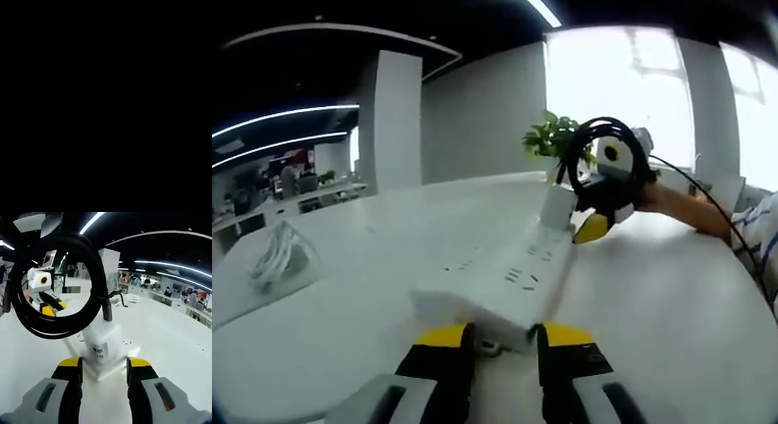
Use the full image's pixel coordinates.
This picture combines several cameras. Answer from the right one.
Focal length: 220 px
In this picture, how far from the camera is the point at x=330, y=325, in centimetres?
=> Approximately 11.1 cm
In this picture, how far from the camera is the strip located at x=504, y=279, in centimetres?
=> Approximately 13.1 cm
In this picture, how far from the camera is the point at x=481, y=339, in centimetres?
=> Approximately 10.7 cm
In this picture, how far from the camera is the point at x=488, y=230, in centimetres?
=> Approximately 34.1 cm
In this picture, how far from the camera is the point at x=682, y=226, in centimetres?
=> Approximately 29.9 cm
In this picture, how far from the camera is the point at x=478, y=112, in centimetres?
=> Approximately 269.7 cm
